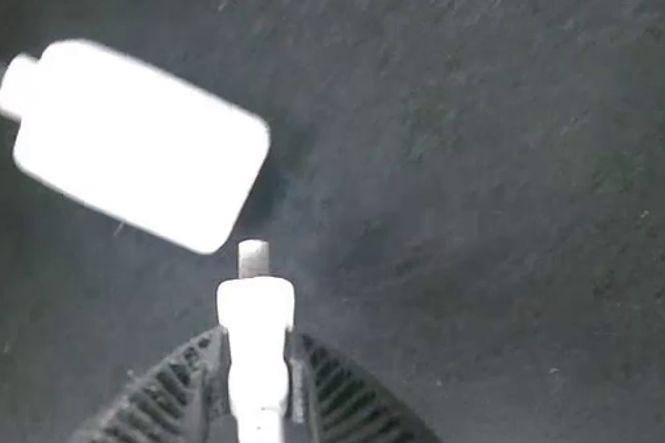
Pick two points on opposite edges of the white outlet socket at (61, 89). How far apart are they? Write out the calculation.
True size ≈ 3.2 cm
Edge pixels: (25, 171), (83, 40)
Size in the image = √((83 − 25)² + (171 − 40)²) = 143 px
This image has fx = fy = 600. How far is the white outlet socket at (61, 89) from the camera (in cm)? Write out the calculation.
Distance = focal length × true size / size in the image = 600 × 3.2 / 143 = 13.4 cm
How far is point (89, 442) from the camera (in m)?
0.095
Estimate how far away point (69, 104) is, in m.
0.125
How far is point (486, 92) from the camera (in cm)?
14.1
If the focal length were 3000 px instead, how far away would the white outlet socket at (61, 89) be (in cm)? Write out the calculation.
Distance = focal length × true size / size in the image = 3000 × 3.2 / 143 = 67.1 cm
